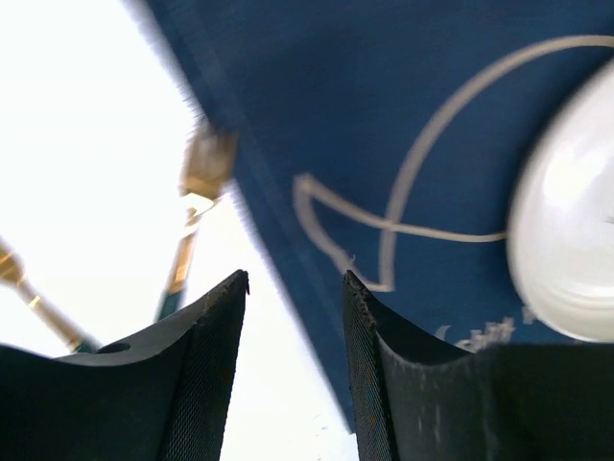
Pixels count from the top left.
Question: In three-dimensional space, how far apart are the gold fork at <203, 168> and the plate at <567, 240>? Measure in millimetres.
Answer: The distance separating the gold fork at <203, 168> and the plate at <567, 240> is roughly 228 mm.

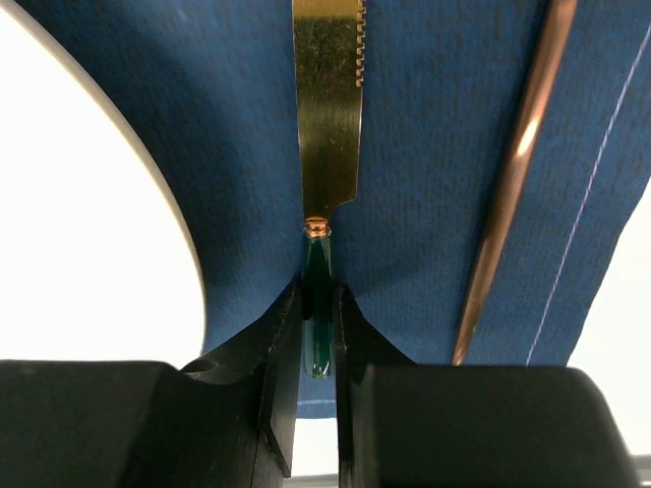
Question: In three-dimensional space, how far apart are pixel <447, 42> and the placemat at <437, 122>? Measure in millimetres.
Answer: The distance separating pixel <447, 42> and the placemat at <437, 122> is roughly 20 mm.

